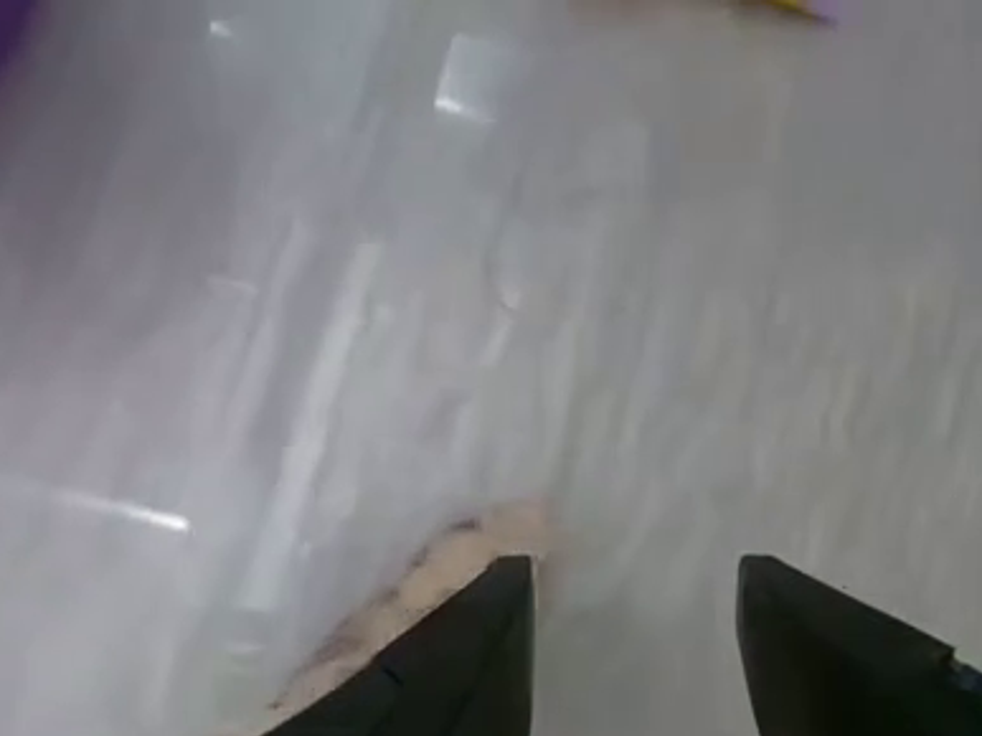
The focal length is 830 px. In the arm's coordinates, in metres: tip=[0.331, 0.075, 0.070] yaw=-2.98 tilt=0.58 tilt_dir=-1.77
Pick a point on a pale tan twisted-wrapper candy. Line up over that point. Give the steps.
Pale tan twisted-wrapper candy: at (412, 590)
Where the gripper would land: (539, 614)
Error right in the image ≈ -0.027 m
Error up in the image ≈ 0.005 m
Image right, in the arm's axes = (cos(yaw), sin(yaw)) = (cos(-2.98), sin(-2.98)) = (-0.987, -0.161)
Image up, in the arm's axes = (-sin(yaw), cos(yaw)) = (0.161, -0.987)
Move = error right · image right + error up · image up = -0.027 · (-0.987, -0.161) + 0.005 · (0.161, -0.987) = (0.027, -0.001) m
New position = tip + move = (0.331, 0.075) + (0.027, -0.001) = (0.358, 0.074) m
Length of the move = √(0.027² + (-0.001)²) = 0.027 m
Lined up before moving (within 0.02 m)? 0.027 ≥ 0.02, so no
